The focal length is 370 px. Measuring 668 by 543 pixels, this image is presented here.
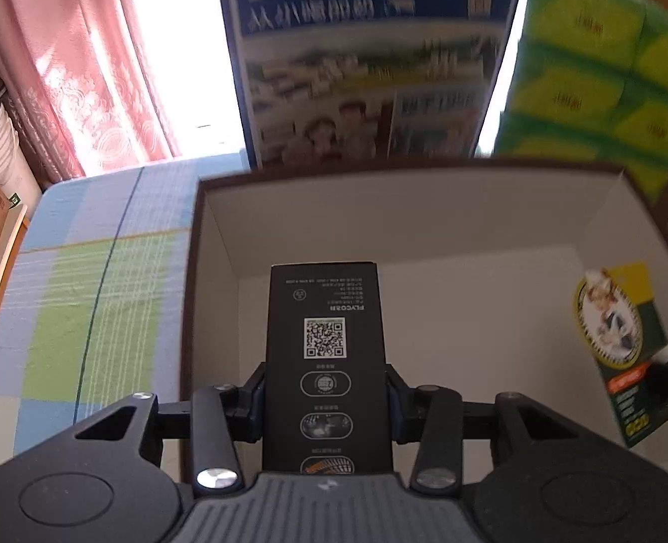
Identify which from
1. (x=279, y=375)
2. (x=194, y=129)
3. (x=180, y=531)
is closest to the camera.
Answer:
(x=180, y=531)

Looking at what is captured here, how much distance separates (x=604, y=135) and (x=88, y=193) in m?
0.596

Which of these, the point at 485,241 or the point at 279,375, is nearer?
the point at 279,375

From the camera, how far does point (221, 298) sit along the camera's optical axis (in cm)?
24.2

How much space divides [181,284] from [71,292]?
0.407ft

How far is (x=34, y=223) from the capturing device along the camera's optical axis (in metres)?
0.352

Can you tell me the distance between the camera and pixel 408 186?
24.4cm

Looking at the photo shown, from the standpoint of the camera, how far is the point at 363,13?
19.6 cm

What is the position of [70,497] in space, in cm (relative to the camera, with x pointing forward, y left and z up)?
(4.4, 4.6, -3.9)

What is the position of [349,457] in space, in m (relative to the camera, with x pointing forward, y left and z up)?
(0.106, -0.005, -0.058)

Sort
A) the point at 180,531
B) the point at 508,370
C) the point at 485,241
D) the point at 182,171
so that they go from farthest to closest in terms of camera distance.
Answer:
the point at 182,171 > the point at 485,241 > the point at 508,370 > the point at 180,531

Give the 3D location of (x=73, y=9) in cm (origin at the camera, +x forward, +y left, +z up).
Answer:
(71.6, 79.0, 81.1)

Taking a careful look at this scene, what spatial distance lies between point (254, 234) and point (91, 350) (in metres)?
0.182

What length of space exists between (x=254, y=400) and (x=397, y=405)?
0.044m

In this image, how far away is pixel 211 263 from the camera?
225 millimetres

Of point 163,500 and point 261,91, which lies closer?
point 163,500

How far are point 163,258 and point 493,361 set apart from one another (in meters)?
0.302

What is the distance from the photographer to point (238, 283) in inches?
12.16

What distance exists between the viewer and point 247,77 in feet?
0.691

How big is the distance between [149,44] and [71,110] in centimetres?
38.1

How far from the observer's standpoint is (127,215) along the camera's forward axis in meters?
0.356

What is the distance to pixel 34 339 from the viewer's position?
27.3 centimetres

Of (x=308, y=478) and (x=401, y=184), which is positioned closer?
(x=308, y=478)
